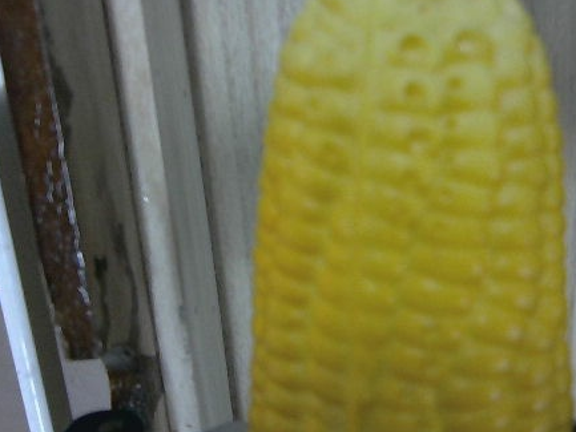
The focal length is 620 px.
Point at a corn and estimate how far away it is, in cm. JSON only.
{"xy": [410, 355], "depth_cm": 9.4}
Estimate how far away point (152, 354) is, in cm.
17.3
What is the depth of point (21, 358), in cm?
17.9
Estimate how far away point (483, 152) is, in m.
0.095
